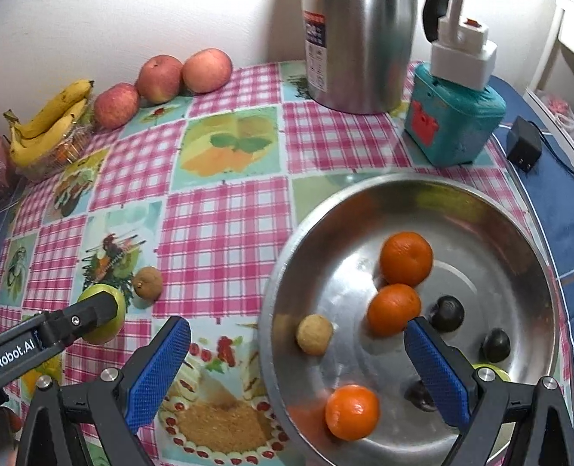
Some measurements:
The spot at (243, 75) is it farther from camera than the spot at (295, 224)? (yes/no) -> Yes
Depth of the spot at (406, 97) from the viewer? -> About 11.5 in
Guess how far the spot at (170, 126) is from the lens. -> About 12.0 in
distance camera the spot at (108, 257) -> About 8.9 in
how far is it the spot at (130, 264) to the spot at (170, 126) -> About 7.5 in
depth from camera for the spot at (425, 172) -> About 9.1 in
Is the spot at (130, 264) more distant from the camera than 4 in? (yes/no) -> Yes
